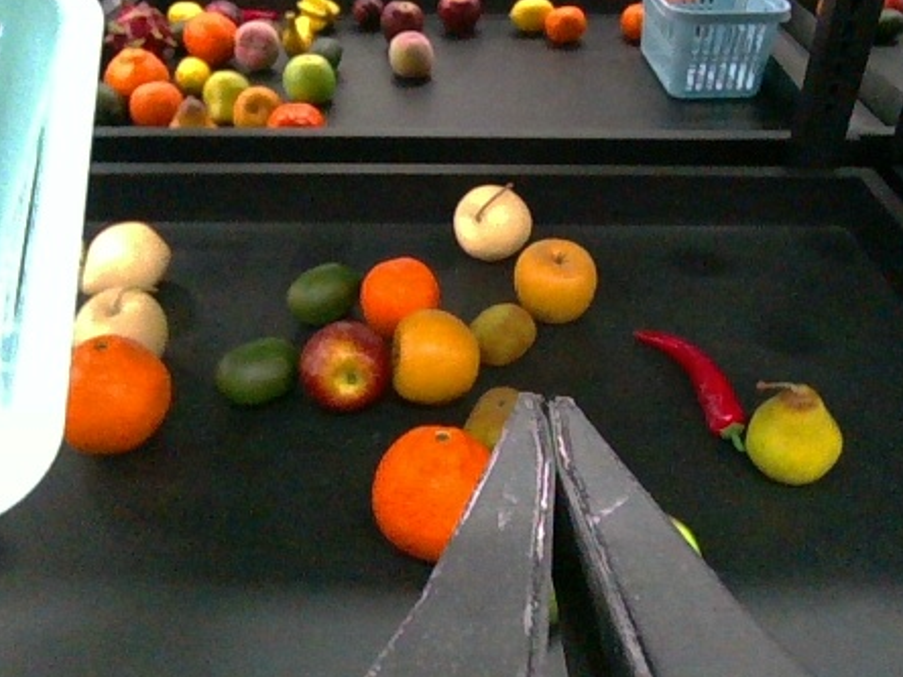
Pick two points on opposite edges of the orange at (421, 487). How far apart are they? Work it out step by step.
Actual span ~ 9.4 cm
Edges: (393, 544), (451, 428)
Apparent span = sqrt((451 - 393)**2 + (544 - 428)**2) = 130 px
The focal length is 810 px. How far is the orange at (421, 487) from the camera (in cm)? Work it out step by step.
Depth = focal length * actual span / apparent span = 810 * 9.4 / 130 = 58.6 cm
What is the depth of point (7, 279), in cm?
50.1
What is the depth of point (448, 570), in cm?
7.0
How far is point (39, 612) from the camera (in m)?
0.579
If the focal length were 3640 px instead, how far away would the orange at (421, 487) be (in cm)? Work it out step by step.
Depth = focal length * actual span / apparent span = 3640 * 9.4 / 130 = 263.2 cm
